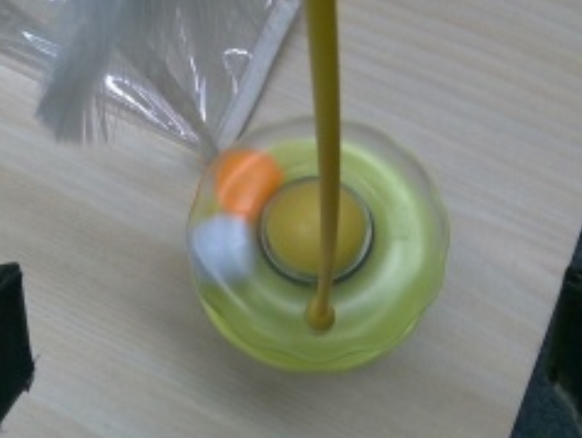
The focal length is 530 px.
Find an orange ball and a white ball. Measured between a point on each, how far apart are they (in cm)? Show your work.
Orange ball: pixel (248, 177), depth ≈ 17.9 cm
White ball: pixel (223, 245), depth ≈ 17.5 cm
Gap in the image plane ≈ 2.4 cm
Depth gap = 17.9 - 17.5 = 0.4 cm
Straight-line distance = sqrt(gap in the image plane^2 + depth gap^2) = sqrt(2.4^2 + 0.4^2) = 2.4 cm
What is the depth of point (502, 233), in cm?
22.6
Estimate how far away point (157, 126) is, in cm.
24.0
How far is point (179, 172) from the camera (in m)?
0.235
